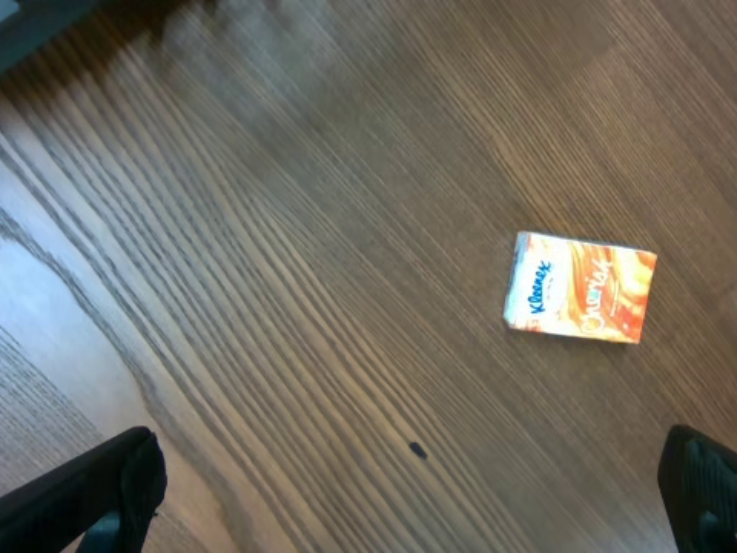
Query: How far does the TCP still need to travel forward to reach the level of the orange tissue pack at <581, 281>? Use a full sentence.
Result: In the pointing direction, the distance still to close between the jaws and the orange tissue pack at <581, 281> is 16.5 cm.
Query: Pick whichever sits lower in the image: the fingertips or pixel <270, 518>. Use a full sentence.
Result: Pixel <270, 518> is lower in the image.
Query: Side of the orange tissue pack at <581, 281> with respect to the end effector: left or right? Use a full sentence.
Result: Aligning the TCP with the orange tissue pack at <581, 281> requires a shift to the right.
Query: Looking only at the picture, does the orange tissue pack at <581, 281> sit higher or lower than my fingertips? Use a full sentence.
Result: In the picture, the orange tissue pack at <581, 281> appears higher than the fingertips.
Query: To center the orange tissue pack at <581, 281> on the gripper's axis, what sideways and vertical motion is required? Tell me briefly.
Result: Shift 9.0 cm to the right and 4.6 cm down.
